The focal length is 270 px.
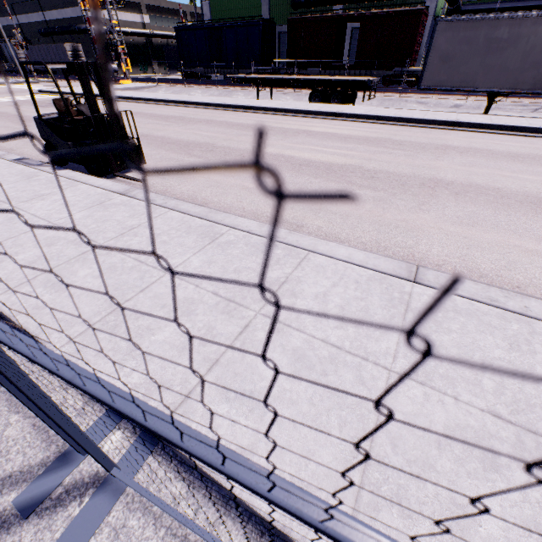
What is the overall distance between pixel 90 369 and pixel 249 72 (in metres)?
33.7

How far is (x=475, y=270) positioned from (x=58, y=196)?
687 centimetres

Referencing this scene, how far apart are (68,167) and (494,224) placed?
978cm

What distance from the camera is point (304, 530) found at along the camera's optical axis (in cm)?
142

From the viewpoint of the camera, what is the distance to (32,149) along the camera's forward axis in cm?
870

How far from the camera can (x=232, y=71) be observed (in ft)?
95.2

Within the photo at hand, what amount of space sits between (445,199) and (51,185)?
7.91 metres

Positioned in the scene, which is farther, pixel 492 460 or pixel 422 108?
pixel 422 108

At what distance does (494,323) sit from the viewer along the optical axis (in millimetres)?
2541

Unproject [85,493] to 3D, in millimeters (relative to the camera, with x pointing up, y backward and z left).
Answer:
(-1365, -1664, 1141)

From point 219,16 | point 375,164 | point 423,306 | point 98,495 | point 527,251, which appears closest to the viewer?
point 98,495

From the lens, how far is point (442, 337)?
241 cm

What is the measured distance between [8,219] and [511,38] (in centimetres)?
1881

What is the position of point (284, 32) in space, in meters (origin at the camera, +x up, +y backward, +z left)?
(25.83, -29.36, -1.51)

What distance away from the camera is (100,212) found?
4.45 m

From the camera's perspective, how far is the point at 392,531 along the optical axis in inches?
55.9

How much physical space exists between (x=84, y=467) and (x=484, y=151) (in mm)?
11370

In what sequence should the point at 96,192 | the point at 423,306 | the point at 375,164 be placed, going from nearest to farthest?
the point at 423,306
the point at 96,192
the point at 375,164

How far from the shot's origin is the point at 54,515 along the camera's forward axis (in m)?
1.58

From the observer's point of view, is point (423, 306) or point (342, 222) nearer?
point (423, 306)

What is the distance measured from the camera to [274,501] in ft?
1.24

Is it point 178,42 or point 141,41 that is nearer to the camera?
point 178,42

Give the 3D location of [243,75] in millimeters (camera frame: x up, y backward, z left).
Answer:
(13686, -19000, 1930)
